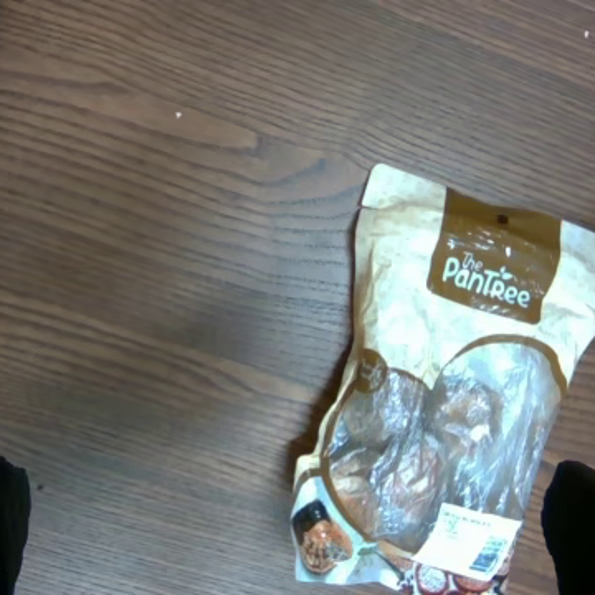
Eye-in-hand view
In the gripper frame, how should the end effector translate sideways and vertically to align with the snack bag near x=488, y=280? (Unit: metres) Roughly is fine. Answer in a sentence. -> It's 0.12 metres right and 0.05 metres down.
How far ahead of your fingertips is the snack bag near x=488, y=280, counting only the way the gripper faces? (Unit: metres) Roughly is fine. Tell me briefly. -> 0.19 metres along the approach axis.
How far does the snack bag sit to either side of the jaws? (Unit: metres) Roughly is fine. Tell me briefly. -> 0.12 metres right, approximately.
